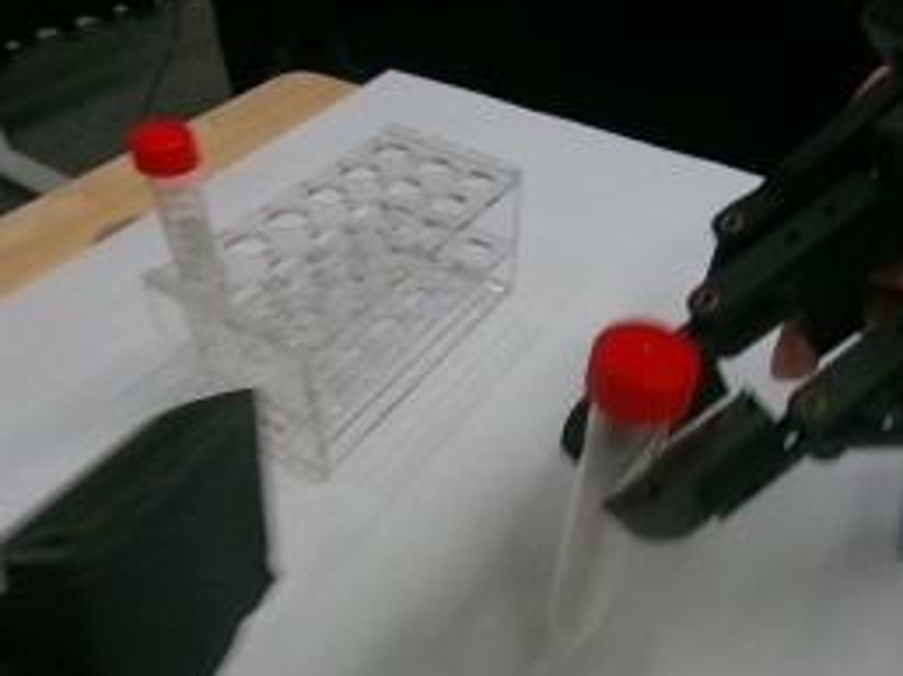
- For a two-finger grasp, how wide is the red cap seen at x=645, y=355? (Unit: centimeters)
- 2.1cm
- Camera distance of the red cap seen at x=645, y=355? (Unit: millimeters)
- 146mm
